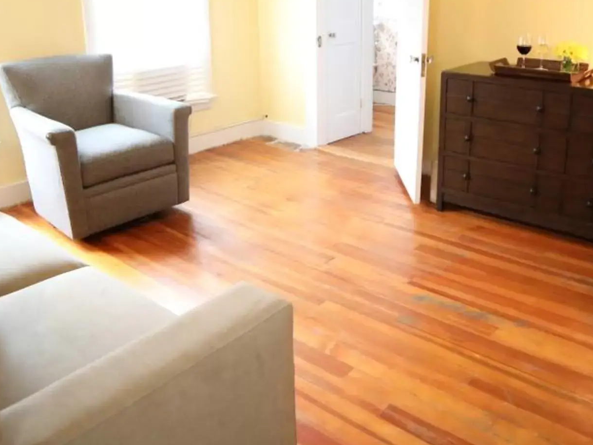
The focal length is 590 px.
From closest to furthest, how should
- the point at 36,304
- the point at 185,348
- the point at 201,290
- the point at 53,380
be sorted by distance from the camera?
1. the point at 185,348
2. the point at 53,380
3. the point at 36,304
4. the point at 201,290

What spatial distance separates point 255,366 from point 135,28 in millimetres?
3381

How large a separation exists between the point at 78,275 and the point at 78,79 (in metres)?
2.00

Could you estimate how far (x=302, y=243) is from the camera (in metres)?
3.33

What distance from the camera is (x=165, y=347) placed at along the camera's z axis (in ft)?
4.27

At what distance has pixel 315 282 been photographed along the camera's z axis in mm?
2928

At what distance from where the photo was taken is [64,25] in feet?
12.5

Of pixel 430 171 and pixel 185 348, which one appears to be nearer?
pixel 185 348

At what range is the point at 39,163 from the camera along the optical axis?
3.38 m

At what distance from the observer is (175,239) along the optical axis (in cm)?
344

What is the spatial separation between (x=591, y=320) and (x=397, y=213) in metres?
1.40

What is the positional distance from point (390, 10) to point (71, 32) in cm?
343

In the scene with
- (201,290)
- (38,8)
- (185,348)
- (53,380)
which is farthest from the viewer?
(38,8)

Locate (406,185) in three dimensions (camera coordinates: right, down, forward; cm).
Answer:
(77, -27, 394)

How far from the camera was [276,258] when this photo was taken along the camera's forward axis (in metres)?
3.18

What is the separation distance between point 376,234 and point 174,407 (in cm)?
227

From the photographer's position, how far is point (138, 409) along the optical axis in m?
1.21

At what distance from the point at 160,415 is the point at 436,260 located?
6.88 ft

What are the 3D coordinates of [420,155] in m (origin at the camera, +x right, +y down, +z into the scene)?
(0.81, -0.45, 3.67)

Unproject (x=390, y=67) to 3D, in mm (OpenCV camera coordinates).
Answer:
(1061, -1740, 6248)

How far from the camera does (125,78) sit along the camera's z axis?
13.8ft

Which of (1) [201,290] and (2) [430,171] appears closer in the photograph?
(1) [201,290]

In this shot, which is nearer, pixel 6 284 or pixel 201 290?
pixel 6 284
